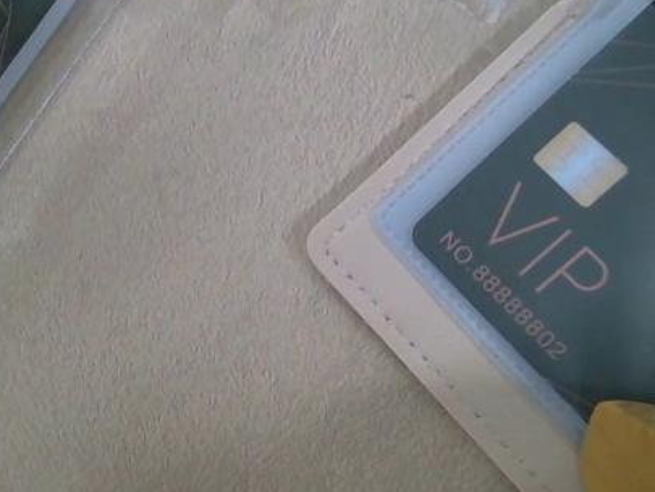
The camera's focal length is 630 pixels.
I want to know how far the point at (x=202, y=31) is from the camera. In metres, please. Just the number.
Answer: 0.121
what is distance of the point at (x=109, y=282) to the camera
In metres, please. Just the number.
Answer: 0.118
Tell me the distance between the camera and the point at (x=131, y=343). In metres, please. Just the number.
Answer: 0.116
Where along the depth axis is the point at (x=143, y=60), counting from the camera (metres)? Just the number.
Answer: 0.121
Q: distance between the point at (x=584, y=162) and the point at (x=131, y=343) (metres)? Just the number.
Answer: 0.085
Find the distance between the point at (x=584, y=162) and the camera. In metres, please. Just the number.
Answer: 0.105
